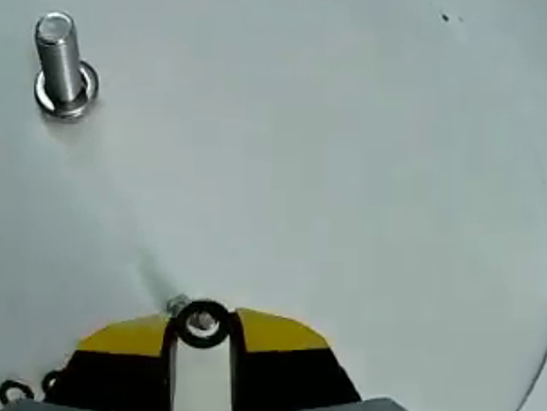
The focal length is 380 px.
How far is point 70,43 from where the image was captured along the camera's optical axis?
133 mm

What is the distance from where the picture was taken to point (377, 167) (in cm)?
25.6

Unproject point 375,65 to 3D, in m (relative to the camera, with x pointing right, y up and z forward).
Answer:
(0.086, 0.108, 0.285)

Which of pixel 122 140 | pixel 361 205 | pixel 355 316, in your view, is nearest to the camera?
pixel 122 140

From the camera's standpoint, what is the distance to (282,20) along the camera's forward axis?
26.0cm

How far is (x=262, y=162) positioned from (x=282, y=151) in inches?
0.62

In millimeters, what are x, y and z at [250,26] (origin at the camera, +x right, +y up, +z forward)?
(-13, 126, 247)

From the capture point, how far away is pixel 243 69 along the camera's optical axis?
0.23 meters

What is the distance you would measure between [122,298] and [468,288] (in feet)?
0.81

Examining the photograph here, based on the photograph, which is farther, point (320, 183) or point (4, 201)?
point (320, 183)

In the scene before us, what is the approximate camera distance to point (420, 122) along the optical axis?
287mm

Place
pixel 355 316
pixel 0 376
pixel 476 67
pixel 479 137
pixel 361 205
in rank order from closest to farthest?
1. pixel 0 376
2. pixel 355 316
3. pixel 361 205
4. pixel 479 137
5. pixel 476 67

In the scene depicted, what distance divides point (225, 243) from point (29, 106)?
13.5 cm

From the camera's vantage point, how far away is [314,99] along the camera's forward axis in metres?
0.25

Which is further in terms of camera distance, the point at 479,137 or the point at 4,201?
the point at 479,137

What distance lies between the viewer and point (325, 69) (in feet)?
0.86

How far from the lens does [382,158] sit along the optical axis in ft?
0.85

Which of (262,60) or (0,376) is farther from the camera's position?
(262,60)

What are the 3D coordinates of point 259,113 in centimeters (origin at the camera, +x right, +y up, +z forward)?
(-0.8, 5.6, 23.0)

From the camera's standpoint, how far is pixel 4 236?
0.513 feet

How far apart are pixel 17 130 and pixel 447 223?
0.975 feet

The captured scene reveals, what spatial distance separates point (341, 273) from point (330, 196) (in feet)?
0.16

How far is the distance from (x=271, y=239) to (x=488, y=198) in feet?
0.70
